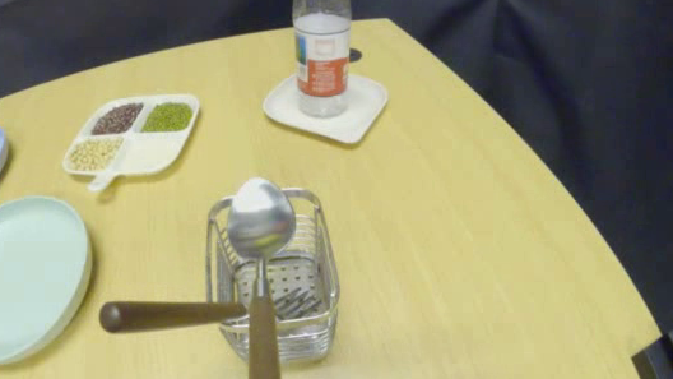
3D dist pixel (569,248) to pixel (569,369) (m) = 0.13
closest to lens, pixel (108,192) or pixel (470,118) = pixel (108,192)
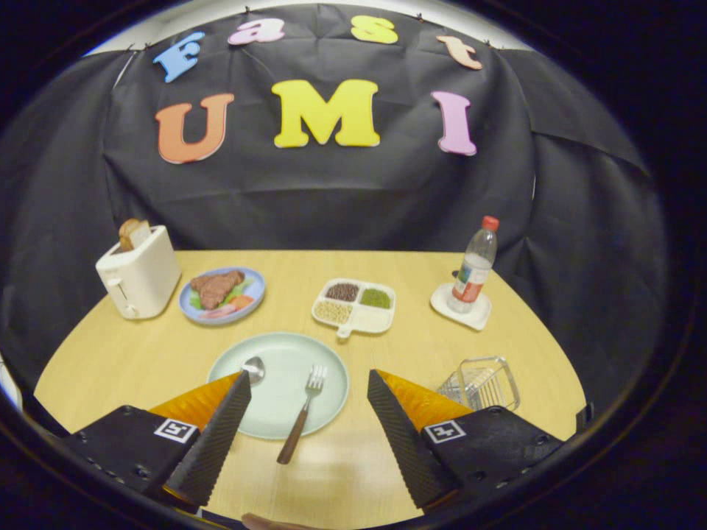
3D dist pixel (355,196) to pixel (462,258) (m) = 0.42
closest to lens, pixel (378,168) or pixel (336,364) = pixel (336,364)
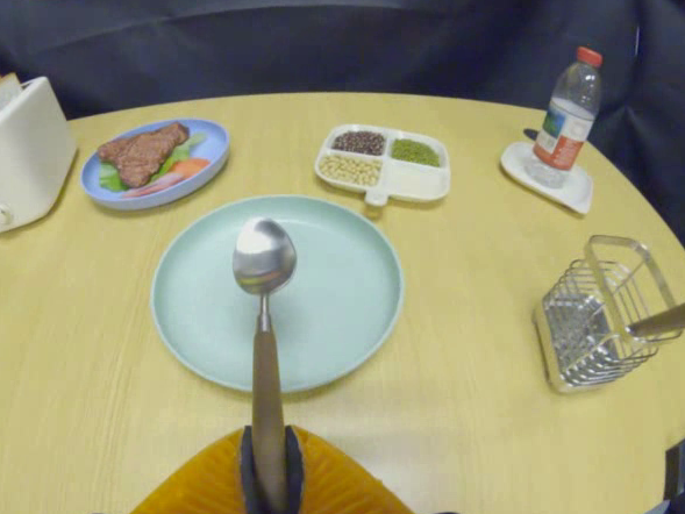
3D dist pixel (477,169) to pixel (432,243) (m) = 0.19
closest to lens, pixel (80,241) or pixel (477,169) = pixel (80,241)
